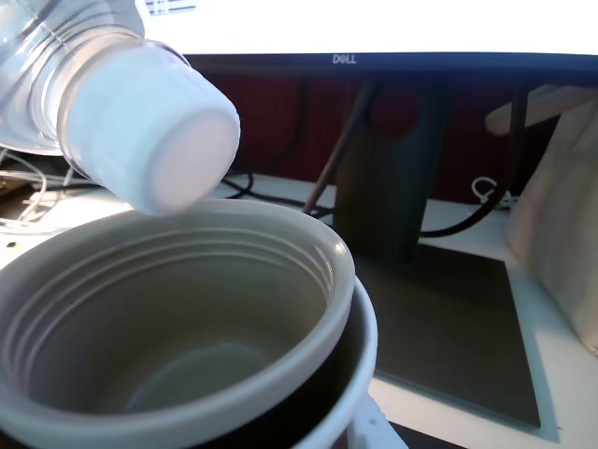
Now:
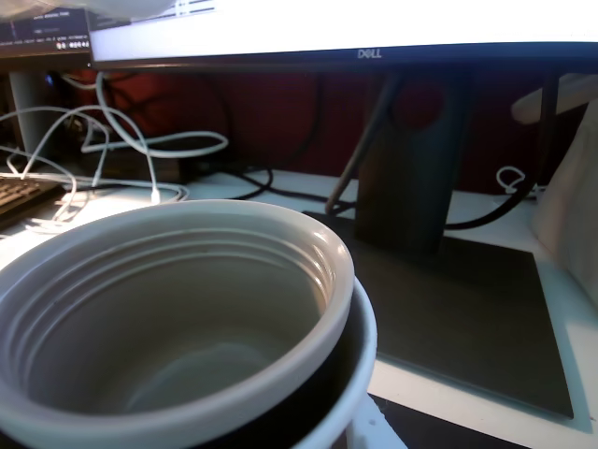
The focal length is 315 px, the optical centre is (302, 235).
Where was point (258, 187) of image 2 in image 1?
[238, 191]
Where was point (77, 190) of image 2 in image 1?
[46, 189]
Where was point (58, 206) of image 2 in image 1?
[25, 205]
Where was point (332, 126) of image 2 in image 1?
[313, 132]
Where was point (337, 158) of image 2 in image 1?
[315, 164]
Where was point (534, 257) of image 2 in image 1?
[506, 266]
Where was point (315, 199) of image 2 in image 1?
[292, 204]
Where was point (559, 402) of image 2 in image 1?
[526, 411]
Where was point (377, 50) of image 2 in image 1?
[351, 56]
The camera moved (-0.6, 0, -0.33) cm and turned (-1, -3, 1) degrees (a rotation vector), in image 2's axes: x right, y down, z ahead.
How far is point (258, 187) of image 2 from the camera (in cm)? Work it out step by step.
In image 1: (238, 191)
Lens distortion: small
With the camera's turn undone = (238, 191) rotated by (1, 3, -1) degrees = (254, 187)
Disparity in x = 254 − 258 = -4 px, too small to triangulate
Depth ≈ 44.7 cm
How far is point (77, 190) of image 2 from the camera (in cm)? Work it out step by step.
In image 1: (46, 189)
Lens distortion: small
With the camera's turn undone = (46, 189) rotated by (1, 3, -1) degrees = (71, 189)
Disparity in x = 71 − 77 = -6 px, too small to triangulate
Depth ≈ 40.8 cm
